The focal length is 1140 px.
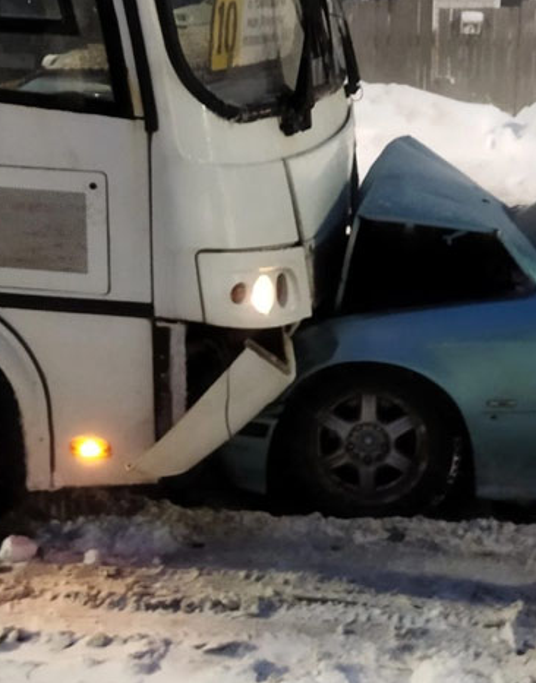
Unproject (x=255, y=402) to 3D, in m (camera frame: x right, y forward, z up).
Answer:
(-0.04, 4.04, -0.21)

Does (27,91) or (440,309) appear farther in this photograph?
(440,309)

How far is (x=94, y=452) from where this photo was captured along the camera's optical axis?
4062mm

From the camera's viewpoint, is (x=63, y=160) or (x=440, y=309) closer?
(x=63, y=160)

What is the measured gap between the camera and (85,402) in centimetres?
400

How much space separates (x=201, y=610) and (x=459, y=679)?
0.95 metres

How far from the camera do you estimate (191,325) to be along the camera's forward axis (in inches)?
155

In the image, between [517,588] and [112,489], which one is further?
[112,489]

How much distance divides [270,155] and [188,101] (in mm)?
379

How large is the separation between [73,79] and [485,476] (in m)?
2.19

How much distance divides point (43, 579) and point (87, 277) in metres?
1.05

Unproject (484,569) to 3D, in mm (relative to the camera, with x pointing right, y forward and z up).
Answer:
(789, 4149, -832)

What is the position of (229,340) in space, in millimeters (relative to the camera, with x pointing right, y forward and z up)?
(-133, 3993, 7)

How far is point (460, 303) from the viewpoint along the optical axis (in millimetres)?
4407

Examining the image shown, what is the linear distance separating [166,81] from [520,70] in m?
12.9

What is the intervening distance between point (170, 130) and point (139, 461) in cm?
117

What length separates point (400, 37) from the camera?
15.6m

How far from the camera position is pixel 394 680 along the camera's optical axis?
324cm

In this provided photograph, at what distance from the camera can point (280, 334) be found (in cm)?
404

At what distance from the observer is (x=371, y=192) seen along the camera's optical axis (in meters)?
4.87

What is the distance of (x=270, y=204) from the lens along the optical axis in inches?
152
